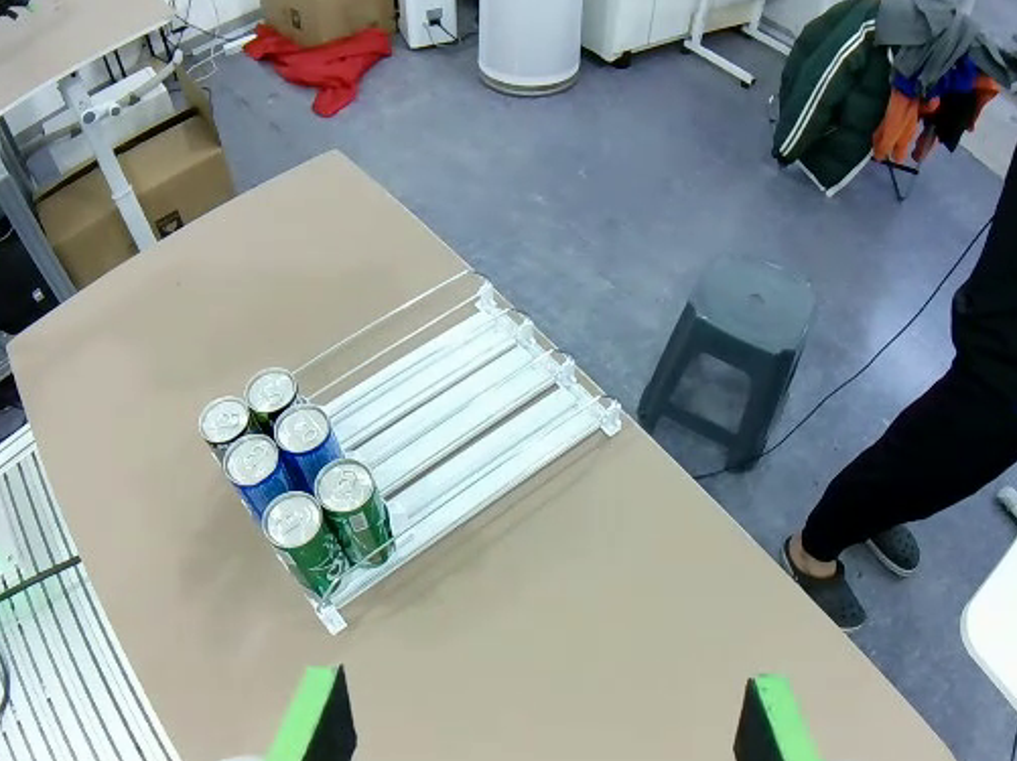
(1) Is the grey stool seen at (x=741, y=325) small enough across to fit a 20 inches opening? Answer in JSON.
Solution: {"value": true}
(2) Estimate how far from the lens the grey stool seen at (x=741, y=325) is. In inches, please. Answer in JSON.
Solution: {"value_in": 58.1}
